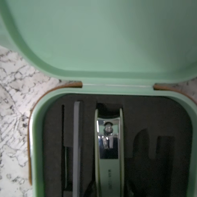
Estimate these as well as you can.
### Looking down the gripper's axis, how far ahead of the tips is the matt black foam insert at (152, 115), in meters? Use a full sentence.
Looking down the gripper's axis, the fingertips are behind the matt black foam insert at (152, 115) by 0.018 meters.

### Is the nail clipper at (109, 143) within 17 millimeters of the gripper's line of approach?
no

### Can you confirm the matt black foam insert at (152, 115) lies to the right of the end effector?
yes

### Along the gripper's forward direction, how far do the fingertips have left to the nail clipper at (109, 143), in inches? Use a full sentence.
The approach depth from the fingertips to the nail clipper at (109, 143) is about 0.2 inches.

